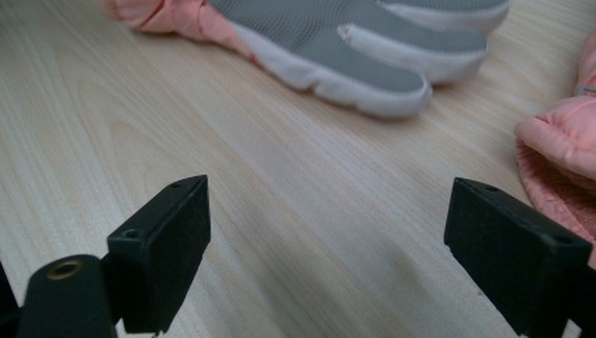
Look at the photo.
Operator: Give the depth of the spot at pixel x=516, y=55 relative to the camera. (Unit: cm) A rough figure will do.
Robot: 17
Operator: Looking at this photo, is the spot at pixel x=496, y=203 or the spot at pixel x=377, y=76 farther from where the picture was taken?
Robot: spot at pixel x=377, y=76
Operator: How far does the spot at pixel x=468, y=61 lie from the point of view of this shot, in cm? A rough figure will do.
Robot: 14
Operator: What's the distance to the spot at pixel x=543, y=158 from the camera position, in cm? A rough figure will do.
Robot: 13
